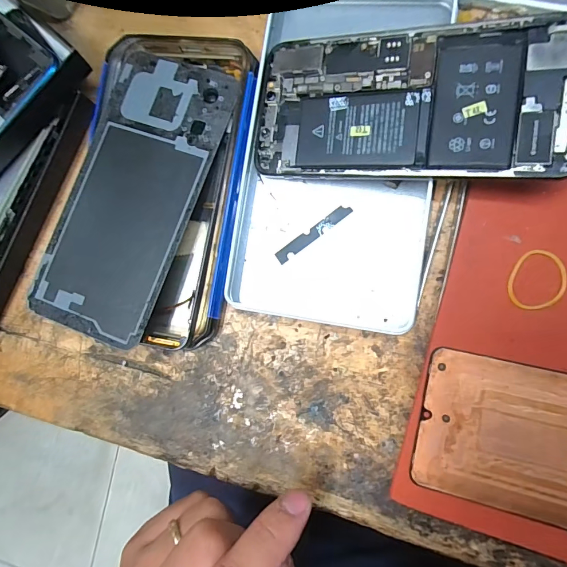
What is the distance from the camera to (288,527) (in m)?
0.156

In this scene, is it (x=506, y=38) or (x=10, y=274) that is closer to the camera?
(x=506, y=38)

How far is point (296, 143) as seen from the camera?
8.11 inches

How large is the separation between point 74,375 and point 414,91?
0.246m

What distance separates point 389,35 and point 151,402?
0.778ft

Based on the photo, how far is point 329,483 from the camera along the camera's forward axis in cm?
19.8

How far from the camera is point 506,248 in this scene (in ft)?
0.618

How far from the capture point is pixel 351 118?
19.5 cm

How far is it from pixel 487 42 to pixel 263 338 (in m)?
0.185

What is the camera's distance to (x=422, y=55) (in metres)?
0.187

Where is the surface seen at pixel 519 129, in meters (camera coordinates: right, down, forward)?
(0.108, -0.071, 0.171)

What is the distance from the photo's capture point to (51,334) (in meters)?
0.228

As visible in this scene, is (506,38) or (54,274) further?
(54,274)

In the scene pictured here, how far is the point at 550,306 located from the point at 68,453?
1.136m

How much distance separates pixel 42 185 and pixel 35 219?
0.069 feet

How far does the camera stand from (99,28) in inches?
9.24

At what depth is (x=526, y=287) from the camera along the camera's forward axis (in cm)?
18.6

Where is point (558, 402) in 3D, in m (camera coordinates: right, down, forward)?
(0.129, 0.056, 0.175)

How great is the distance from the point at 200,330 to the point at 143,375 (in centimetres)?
4.8

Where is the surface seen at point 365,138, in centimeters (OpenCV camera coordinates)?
(4.2, -7.5, 19.3)

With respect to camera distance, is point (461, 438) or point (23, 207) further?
point (23, 207)
